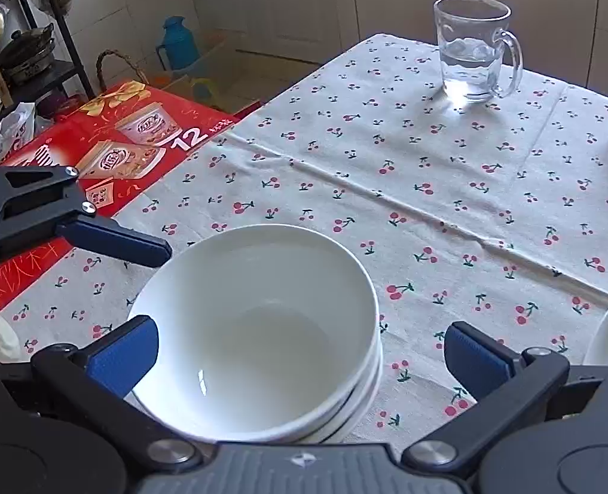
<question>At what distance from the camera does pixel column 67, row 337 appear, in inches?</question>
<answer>11.8 in</answer>
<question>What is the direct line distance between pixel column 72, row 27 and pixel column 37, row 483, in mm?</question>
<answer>1788 mm</answer>
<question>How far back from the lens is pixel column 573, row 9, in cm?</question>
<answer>83.9 cm</answer>
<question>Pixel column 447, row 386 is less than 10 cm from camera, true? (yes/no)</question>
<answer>no</answer>
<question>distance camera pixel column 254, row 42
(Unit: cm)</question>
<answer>167.2 cm</answer>
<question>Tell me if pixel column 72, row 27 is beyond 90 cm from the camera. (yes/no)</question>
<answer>yes</answer>
